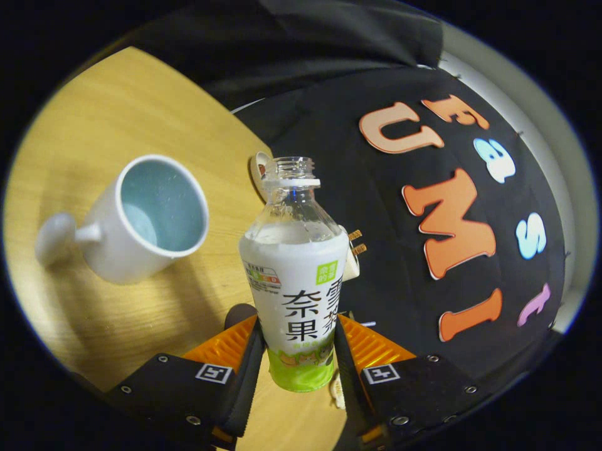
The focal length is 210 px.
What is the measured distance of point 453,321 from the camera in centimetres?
43.3

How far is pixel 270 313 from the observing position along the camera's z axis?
9.6 cm

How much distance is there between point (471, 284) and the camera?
438 mm

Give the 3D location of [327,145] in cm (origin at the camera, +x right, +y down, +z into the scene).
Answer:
(9.3, -32.5, 66.7)

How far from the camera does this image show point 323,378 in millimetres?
110

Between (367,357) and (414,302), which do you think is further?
(414,302)

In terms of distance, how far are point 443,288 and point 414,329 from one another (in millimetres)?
164

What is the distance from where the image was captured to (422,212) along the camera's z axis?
0.527 m

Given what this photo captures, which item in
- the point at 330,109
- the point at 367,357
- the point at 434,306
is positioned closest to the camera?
the point at 367,357

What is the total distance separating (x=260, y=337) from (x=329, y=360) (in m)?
0.054

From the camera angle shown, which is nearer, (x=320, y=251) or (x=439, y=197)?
(x=320, y=251)

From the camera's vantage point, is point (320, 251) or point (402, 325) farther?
point (402, 325)

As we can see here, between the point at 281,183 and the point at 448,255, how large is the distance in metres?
0.596

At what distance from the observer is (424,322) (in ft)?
1.531

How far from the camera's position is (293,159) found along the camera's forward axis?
93 millimetres

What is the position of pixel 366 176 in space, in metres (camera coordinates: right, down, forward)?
(0.204, -0.175, 0.604)

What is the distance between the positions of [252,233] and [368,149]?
0.651 m

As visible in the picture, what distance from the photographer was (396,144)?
1.935 ft

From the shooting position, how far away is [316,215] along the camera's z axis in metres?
0.095

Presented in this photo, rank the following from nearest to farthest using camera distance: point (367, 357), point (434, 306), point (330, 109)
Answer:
point (367, 357) → point (434, 306) → point (330, 109)

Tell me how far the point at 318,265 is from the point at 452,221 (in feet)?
1.978

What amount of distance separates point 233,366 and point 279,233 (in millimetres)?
80

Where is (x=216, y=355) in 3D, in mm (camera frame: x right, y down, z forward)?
(-46, 79, 81)
